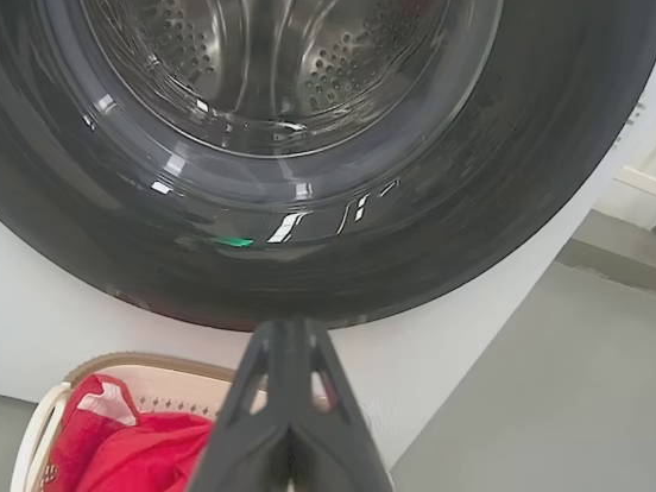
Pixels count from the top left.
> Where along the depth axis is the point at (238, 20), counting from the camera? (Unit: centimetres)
approx. 40 centimeters
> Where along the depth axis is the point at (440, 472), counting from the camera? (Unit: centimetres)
approx. 74 centimeters
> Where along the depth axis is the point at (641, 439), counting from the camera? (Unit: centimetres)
approx. 97 centimeters
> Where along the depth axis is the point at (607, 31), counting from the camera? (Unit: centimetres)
approx. 35 centimeters
